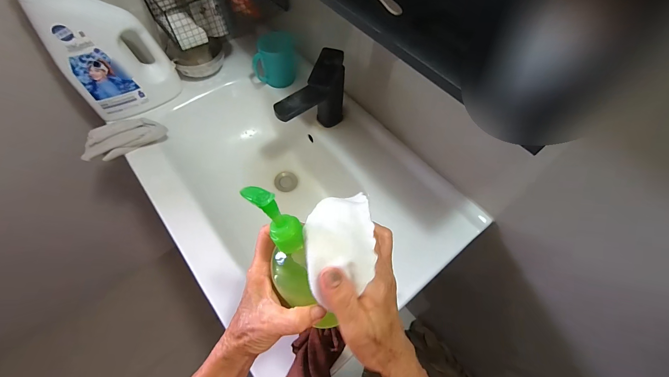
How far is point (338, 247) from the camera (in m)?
0.233
